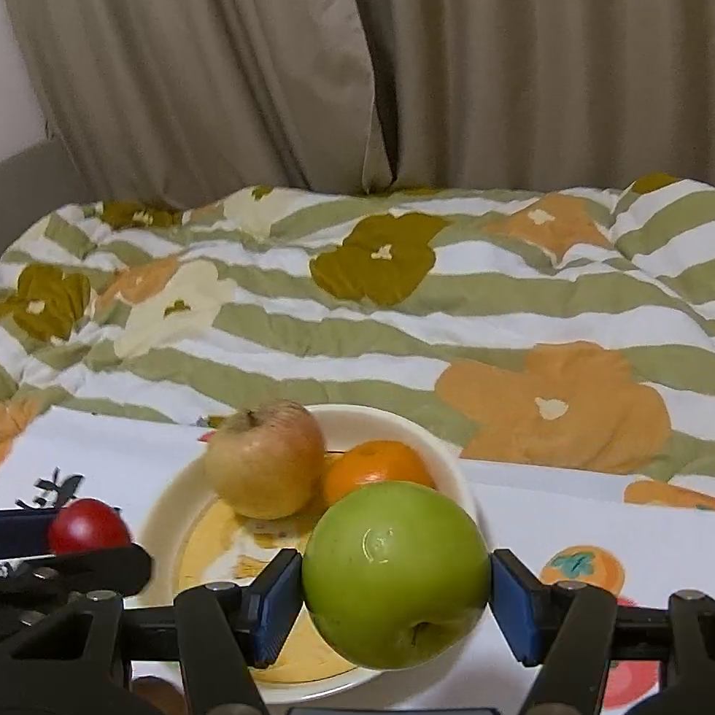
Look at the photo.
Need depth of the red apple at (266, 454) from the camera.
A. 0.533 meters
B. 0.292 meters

B. 0.292 meters

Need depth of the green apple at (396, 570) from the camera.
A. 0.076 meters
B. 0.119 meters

B. 0.119 meters

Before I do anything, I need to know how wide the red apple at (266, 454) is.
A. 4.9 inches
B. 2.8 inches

B. 2.8 inches

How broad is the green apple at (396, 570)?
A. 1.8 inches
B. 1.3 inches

A. 1.8 inches

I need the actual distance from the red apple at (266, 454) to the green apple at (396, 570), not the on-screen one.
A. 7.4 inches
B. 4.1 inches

A. 7.4 inches

